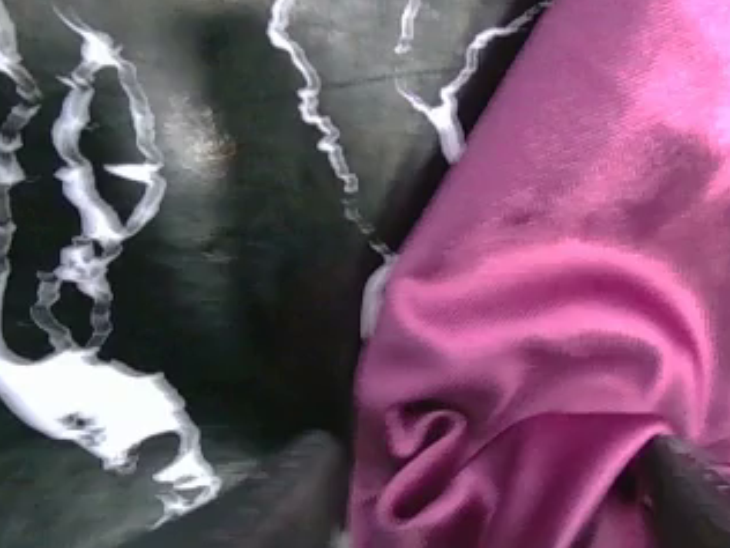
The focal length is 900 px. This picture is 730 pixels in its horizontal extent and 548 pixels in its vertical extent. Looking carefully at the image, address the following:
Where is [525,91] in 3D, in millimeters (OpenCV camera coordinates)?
(24, -27, 135)

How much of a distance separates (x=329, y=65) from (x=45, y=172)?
40 millimetres

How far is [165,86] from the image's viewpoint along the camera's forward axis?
12.4 centimetres

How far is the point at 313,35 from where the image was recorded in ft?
0.42

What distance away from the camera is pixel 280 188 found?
0.13 meters

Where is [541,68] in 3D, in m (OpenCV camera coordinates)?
(0.027, -0.031, 0.134)

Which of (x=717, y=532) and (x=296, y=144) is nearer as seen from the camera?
(x=717, y=532)

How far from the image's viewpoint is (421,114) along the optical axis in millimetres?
137

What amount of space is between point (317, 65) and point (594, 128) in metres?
0.04

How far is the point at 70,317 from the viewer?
13.1 centimetres

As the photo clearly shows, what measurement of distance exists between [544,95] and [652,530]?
75 millimetres

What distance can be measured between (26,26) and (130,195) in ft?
0.08

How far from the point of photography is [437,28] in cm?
13.3

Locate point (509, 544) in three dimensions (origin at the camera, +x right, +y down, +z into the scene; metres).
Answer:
(0.025, 0.046, 0.149)

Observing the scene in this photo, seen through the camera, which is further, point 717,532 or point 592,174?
point 592,174

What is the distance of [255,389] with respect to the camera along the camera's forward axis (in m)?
0.14

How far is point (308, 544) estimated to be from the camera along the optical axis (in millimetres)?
146

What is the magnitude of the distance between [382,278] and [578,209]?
0.109ft

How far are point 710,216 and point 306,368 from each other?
0.07m

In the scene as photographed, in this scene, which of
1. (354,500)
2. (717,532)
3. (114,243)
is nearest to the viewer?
(717,532)

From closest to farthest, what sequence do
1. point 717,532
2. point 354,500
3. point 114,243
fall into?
point 717,532 < point 114,243 < point 354,500

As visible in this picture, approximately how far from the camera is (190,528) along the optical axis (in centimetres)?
10.1
